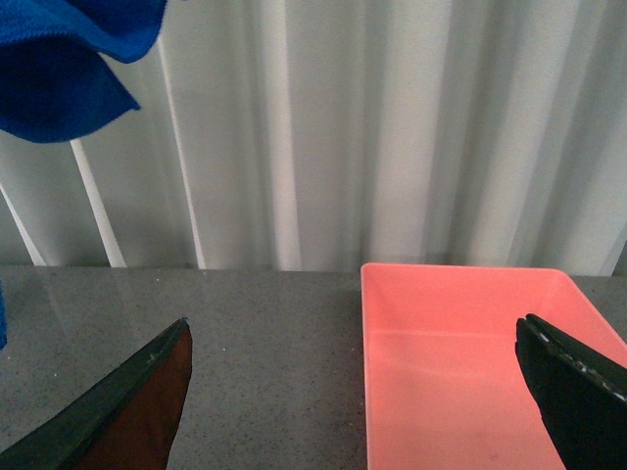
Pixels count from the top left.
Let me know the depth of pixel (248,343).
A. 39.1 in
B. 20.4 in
B. 20.4 in
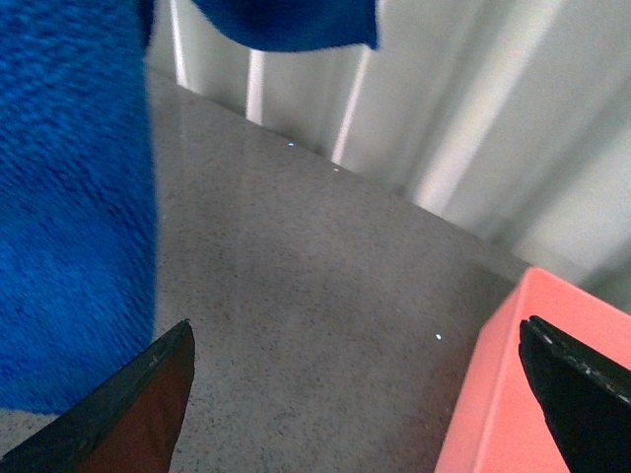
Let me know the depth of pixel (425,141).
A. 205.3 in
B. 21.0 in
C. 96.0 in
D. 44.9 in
B. 21.0 in
